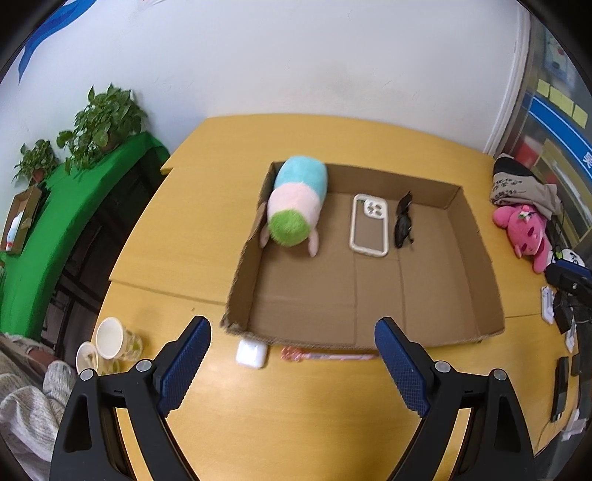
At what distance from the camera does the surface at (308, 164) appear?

38.8 cm

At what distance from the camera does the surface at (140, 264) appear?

41.4 cm

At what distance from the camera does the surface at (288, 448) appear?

24.0 cm

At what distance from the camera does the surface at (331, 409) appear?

27.4 cm

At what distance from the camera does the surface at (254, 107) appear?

78.7 cm

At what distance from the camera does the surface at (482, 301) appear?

31.2 cm

